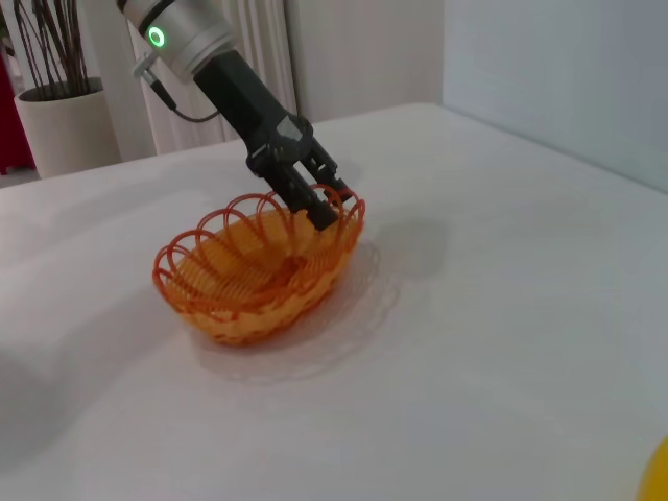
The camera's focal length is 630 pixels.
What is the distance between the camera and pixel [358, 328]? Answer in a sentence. The z-distance from the camera to pixel [358, 328] is 0.397 m.
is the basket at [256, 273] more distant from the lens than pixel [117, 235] No
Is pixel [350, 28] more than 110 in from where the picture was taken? No
